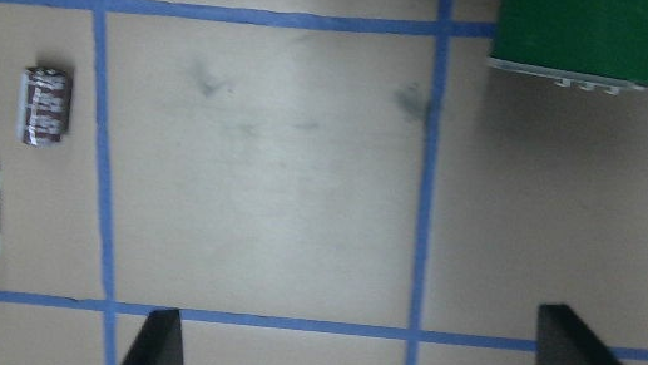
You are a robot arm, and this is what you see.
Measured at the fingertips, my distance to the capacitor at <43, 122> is 33.5 cm.
